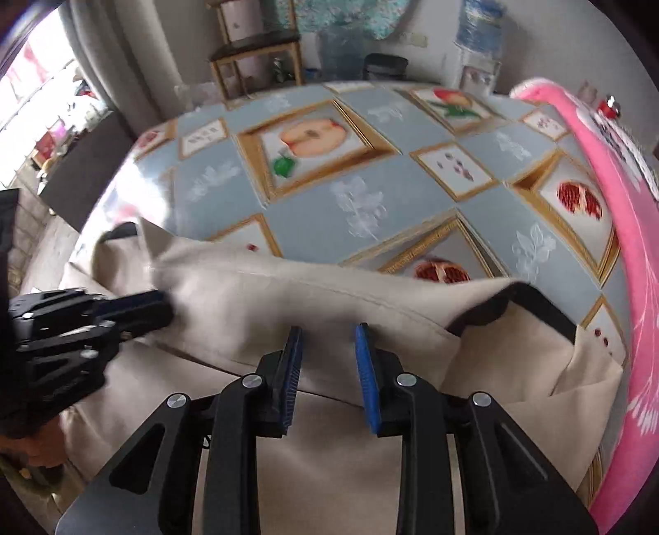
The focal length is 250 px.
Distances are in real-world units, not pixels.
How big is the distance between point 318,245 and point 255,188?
84 millimetres

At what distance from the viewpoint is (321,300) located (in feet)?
0.406

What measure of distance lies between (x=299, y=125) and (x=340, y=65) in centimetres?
135.8

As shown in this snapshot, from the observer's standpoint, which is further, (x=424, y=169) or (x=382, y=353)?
(x=424, y=169)

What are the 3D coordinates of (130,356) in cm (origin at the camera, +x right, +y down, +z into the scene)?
(-13.7, 5.8, 13.1)

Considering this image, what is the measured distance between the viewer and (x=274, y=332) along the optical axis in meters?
0.125

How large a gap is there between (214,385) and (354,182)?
0.586 feet

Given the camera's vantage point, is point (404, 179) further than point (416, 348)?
Yes

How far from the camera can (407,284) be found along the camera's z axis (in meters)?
0.127

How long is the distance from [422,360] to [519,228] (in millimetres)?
151

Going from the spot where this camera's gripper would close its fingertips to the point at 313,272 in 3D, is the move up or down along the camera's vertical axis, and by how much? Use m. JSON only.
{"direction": "up", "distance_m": 0.037}

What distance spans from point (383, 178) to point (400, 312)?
0.129 m

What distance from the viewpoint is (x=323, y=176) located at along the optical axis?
204 millimetres

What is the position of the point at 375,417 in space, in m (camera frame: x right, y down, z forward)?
(0.015, 0.044, 0.068)

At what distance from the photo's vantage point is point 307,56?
45.02 inches

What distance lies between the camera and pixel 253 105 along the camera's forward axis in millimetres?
280

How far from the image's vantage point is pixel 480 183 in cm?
19.2

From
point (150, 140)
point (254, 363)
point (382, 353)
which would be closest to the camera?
point (382, 353)

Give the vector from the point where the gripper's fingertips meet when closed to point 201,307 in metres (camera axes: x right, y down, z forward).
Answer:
(-0.074, -0.017, 0.005)

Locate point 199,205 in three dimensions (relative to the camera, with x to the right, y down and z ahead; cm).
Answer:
(-11.6, -6.2, 20.5)

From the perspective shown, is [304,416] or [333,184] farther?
[333,184]

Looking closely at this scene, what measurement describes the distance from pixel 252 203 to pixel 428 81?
1.718m

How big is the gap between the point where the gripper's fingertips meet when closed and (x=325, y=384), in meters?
0.022

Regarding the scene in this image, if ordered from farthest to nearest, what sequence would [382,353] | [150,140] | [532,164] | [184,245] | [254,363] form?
[150,140]
[532,164]
[184,245]
[254,363]
[382,353]

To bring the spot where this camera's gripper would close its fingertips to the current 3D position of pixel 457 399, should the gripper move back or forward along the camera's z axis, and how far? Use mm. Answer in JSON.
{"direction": "back", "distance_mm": 59}

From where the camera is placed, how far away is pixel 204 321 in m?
0.133

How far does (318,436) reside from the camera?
107 millimetres
